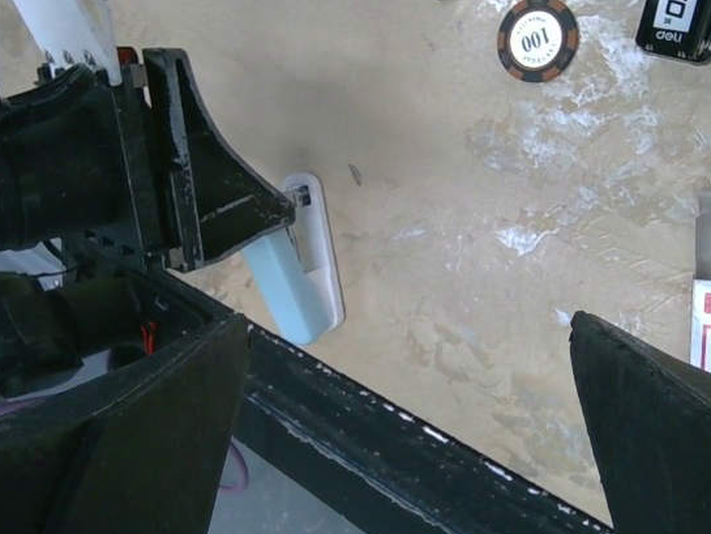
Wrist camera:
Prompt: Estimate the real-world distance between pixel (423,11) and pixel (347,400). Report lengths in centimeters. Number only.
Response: 25.7

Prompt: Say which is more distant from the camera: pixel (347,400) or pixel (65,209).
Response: pixel (347,400)

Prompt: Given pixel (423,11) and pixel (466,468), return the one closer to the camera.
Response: pixel (423,11)

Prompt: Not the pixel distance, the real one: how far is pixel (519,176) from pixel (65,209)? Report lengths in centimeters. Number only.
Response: 21.1

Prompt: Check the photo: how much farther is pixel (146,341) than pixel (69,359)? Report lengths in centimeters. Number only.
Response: 7.1

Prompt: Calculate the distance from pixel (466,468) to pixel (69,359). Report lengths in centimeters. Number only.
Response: 30.4

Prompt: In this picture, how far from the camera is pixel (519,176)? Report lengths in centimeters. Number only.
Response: 29.0

